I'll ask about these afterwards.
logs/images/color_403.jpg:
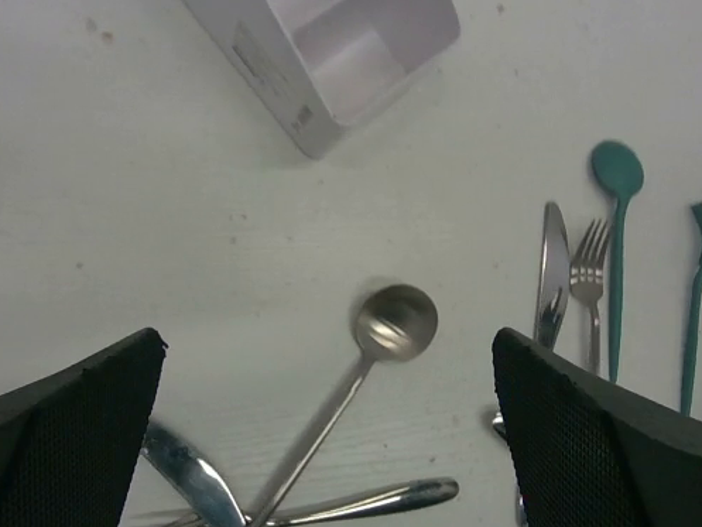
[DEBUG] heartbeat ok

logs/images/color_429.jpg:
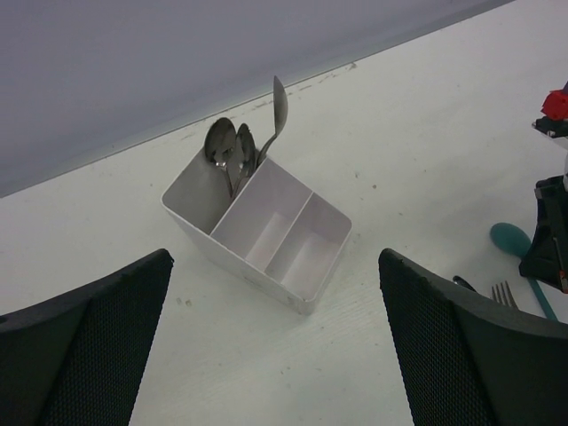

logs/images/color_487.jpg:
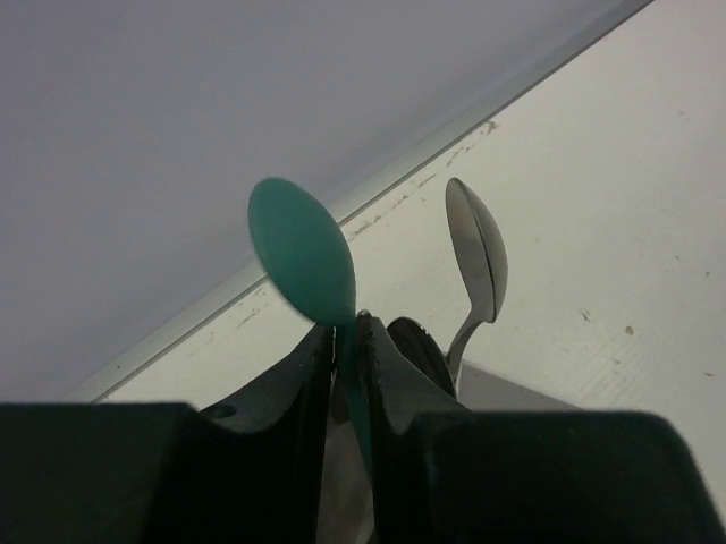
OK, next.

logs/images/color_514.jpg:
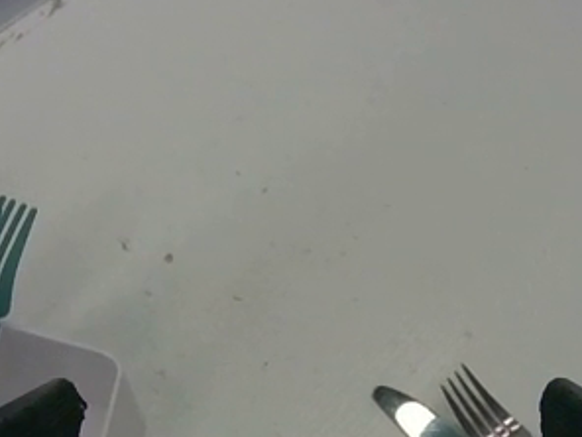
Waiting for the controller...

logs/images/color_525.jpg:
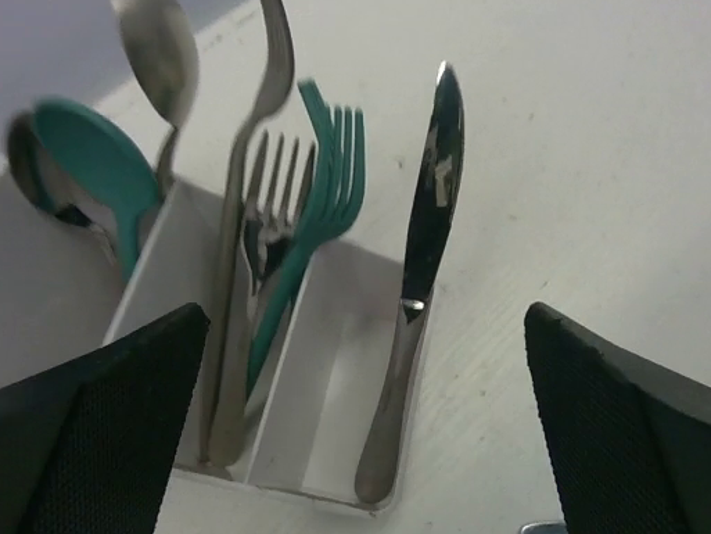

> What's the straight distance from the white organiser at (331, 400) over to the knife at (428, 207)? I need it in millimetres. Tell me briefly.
119 millimetres or so.
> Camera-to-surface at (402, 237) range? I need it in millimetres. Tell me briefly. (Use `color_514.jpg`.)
Close to 452 millimetres.
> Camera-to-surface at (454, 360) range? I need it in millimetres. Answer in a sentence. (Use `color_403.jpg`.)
I'd estimate 361 millimetres.
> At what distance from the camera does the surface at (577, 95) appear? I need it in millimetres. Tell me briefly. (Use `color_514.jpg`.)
510 millimetres.
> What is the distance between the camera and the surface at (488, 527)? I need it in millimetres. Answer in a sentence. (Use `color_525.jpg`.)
I'd estimate 243 millimetres.
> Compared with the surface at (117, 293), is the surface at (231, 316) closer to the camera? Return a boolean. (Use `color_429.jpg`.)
False
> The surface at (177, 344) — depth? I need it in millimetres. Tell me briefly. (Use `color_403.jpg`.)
316 millimetres.
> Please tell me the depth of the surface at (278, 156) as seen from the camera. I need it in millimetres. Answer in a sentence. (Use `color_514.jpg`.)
I'd say 482 millimetres.
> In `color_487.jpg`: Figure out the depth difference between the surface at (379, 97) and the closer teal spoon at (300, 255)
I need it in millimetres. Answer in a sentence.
The gap is 253 millimetres.
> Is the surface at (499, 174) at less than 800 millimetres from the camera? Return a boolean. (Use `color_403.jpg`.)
True
